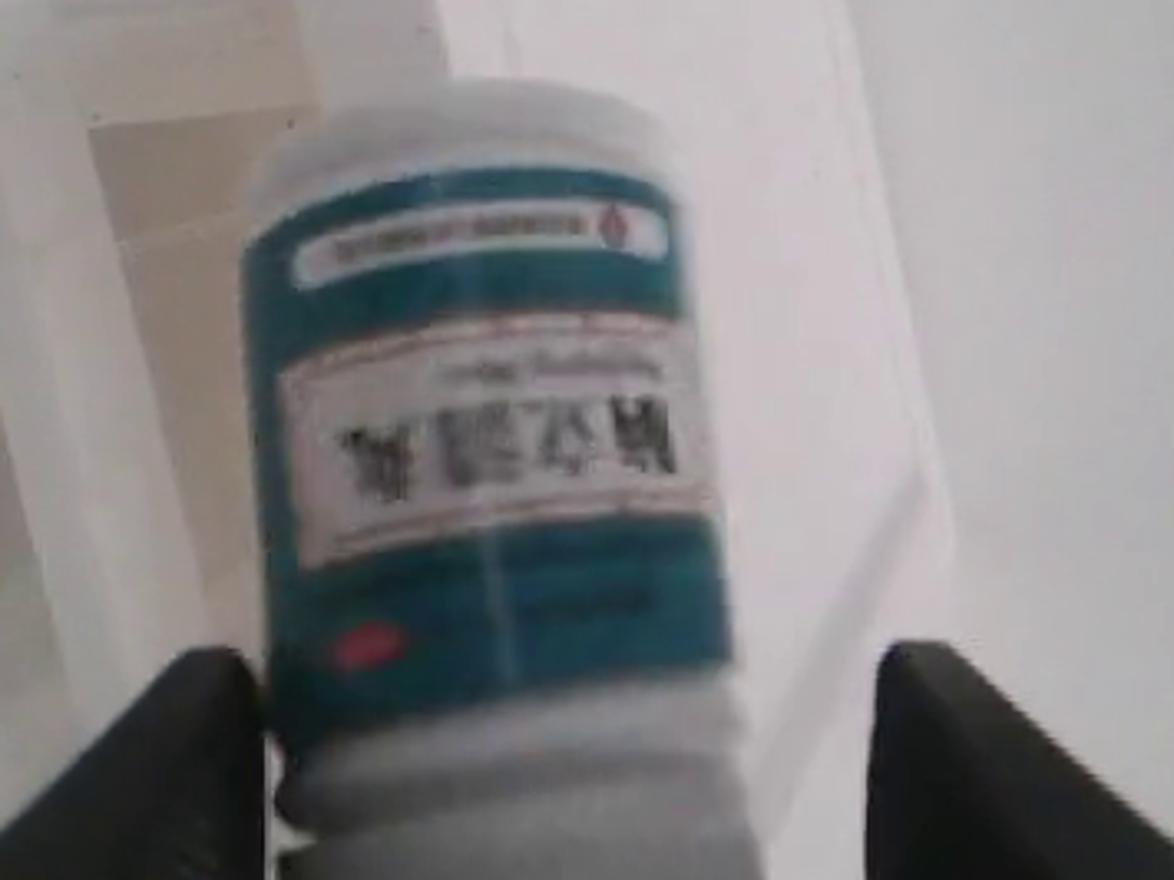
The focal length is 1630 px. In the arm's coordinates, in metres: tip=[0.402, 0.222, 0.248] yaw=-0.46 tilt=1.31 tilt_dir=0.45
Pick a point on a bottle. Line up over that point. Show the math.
Bottle: pixel (494, 613)
Where the gripper would land: (576, 760)
Offset right in the picture ≈ -0.017 m
Offset up in the picture ≈ 0.006 m
Picture right, in the arm's axes = (cos(yaw), sin(yaw)) = (cos(-0.46), sin(-0.46)) = (0.896, -0.444)
Picture up, in the arm's axes = (-sin(yaw), cos(yaw)) = (0.444, 0.896)
Move = offset right × picture right + offset up × picture up = -0.017 × (0.896, -0.444) + 0.006 × (0.444, 0.896) = (-0.013, 0.013) m
Goal = tip + move = (0.402, 0.222) + (-0.013, 0.013) = (0.389, 0.235) m
Distance to move = √((-0.013)² + 0.013²) = 0.018 m
Already lined up (within 0.02 m)? 0.018 < 0.02, so yes
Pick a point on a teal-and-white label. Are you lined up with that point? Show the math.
Teal-and-white label: pixel (487, 425)
Where the gripper would land: (576, 760)
Offset right in the picture ≈ -0.021 m
Offset up in the picture ≈ 0.018 m
Picture right, in the arm's axes = (cos(yaw), sin(yaw)) = (cos(-0.46), sin(-0.46)) = (0.896, -0.444)
Picture up, in the arm's axes = (-sin(yaw), cos(yaw)) = (0.444, 0.896)
Move = offset right × picture right + offset up × picture up = -0.021 × (0.896, -0.444) + 0.018 × (0.444, 0.896) = (-0.011, 0.025) m
Goal = tip + move = (0.402, 0.222) + (-0.011, 0.025) = (0.391, 0.247) m
Distance to move = √((-0.011)² + 0.025²) = 0.027 m
Lined up (within 0.02 m)? 0.027 ≥ 0.02, so no
